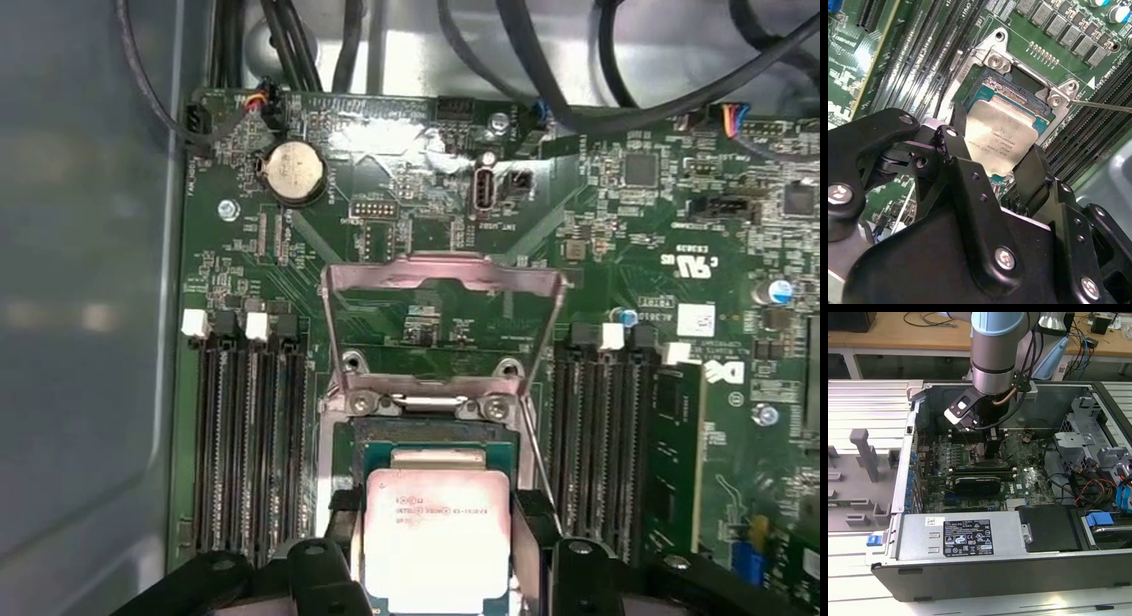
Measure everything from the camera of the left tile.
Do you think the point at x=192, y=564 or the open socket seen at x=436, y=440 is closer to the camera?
The point at x=192, y=564.
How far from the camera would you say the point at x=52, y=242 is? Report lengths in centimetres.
11.9 cm.
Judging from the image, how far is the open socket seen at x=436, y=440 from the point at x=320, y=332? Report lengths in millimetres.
57 mm.
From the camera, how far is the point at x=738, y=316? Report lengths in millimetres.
182 mm.
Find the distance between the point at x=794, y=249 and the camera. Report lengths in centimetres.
18.2 cm.
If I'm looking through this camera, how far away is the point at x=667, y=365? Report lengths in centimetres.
16.7 cm.
